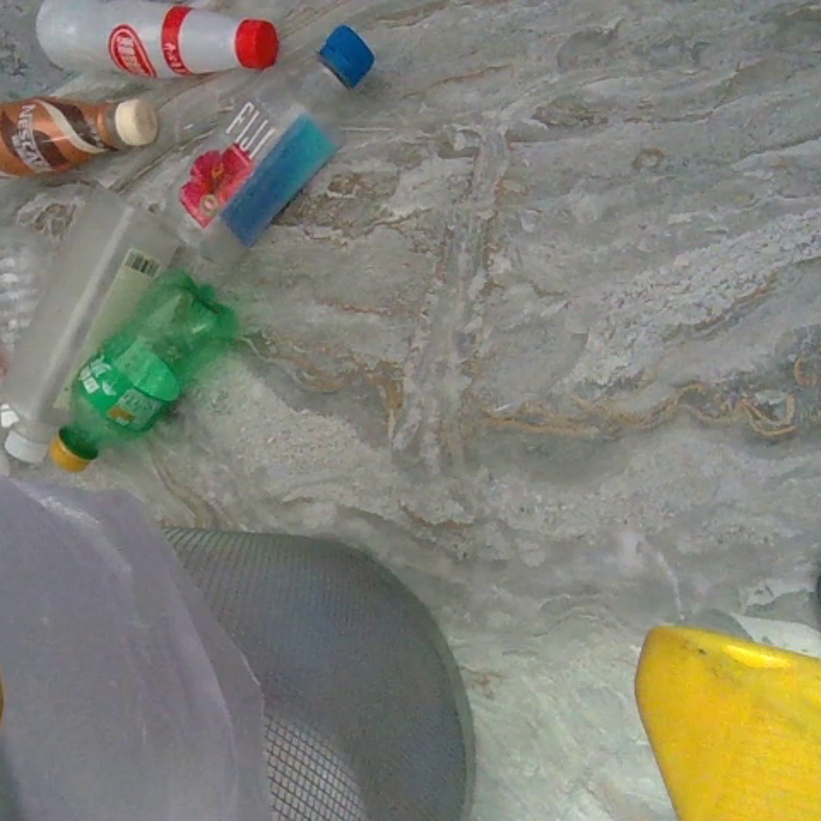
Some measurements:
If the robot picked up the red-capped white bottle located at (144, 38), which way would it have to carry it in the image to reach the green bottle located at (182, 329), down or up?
Down

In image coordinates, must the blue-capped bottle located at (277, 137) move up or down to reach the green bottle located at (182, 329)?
Down

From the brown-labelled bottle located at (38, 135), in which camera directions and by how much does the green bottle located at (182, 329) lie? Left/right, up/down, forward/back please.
Right: 13.2 centimetres; down: 16.4 centimetres; back: 10.0 centimetres

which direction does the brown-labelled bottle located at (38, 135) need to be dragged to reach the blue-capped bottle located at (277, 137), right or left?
Right

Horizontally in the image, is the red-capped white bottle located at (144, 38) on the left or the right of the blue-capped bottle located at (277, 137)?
Left

